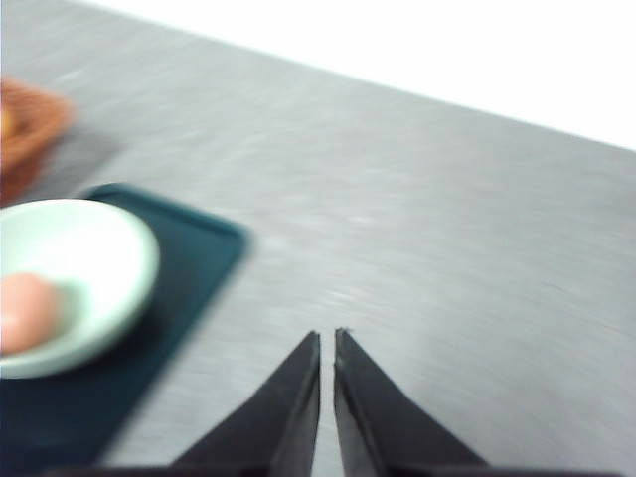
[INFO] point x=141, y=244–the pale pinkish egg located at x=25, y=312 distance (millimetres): 80
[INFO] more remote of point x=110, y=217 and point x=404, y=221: point x=404, y=221
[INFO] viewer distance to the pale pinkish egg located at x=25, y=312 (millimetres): 284
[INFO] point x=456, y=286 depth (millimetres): 399
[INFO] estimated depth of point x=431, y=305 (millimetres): 382
